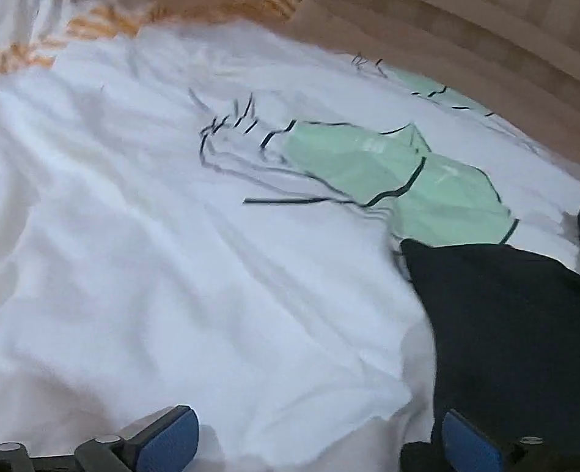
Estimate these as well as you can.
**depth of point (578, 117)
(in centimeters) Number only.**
94.3

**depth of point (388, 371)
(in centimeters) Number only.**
17.5

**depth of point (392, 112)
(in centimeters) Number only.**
51.7

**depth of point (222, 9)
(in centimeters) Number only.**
81.3

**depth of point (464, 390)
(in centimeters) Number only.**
16.1

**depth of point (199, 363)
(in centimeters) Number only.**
15.4

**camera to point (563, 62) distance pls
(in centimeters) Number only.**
91.6

